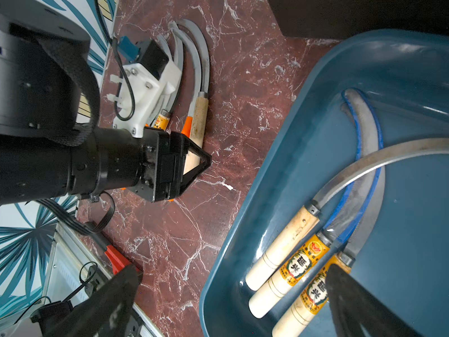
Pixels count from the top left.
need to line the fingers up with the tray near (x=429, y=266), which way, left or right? Right.
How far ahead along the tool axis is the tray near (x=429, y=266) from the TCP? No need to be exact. 66mm.
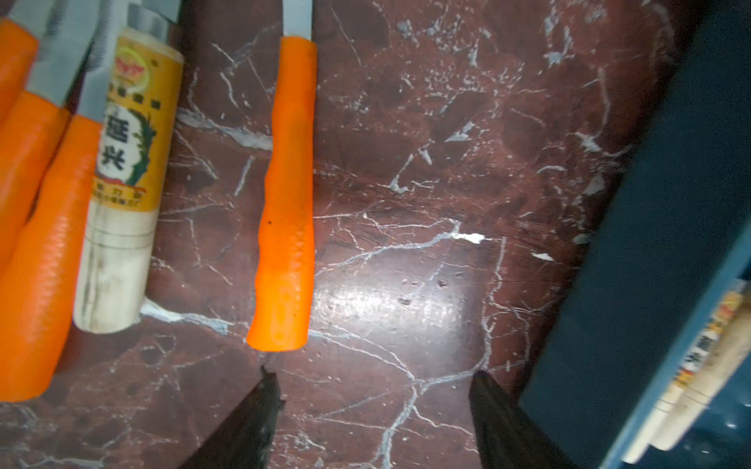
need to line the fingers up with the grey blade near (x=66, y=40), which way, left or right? Left.
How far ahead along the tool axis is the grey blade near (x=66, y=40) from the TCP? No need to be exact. 69mm.
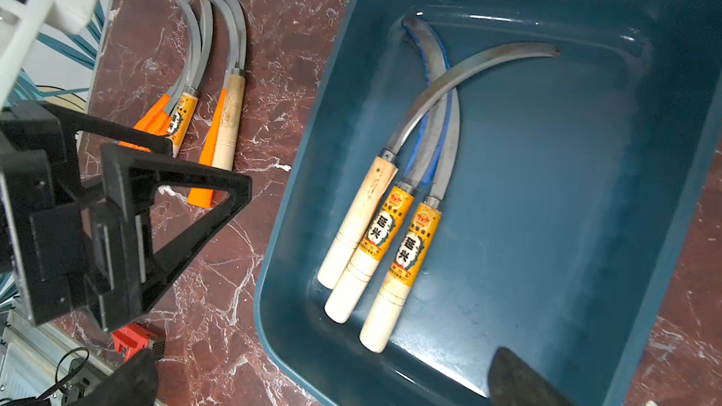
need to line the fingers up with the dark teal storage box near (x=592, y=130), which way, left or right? Right.
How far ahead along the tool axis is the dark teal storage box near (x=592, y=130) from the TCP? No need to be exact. 189mm.
